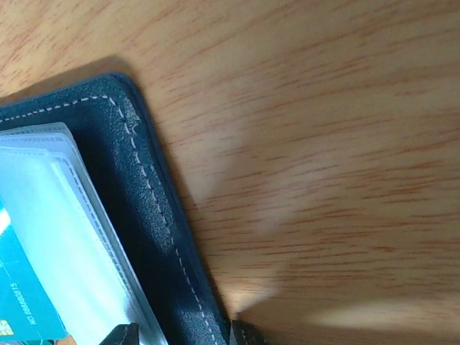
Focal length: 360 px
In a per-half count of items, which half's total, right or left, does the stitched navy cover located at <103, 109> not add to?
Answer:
right
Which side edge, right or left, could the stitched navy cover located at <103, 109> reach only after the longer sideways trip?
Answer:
right
